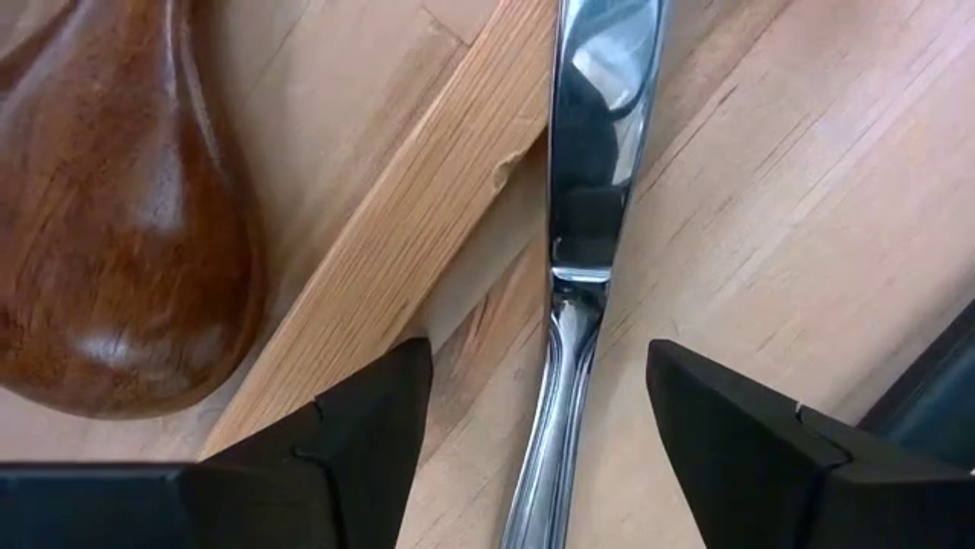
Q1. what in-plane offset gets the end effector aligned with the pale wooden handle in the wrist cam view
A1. Adjust 2.7 cm to the left and 2.8 cm up.

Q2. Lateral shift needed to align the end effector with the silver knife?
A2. Around 0.7 cm to the right.

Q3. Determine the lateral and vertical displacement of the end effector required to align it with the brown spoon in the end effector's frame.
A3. 7.3 cm to the left and 3.7 cm up, then it's aligned.

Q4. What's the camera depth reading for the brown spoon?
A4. 8.2 cm.

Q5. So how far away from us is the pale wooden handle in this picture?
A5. The camera is 8.9 cm from the pale wooden handle.

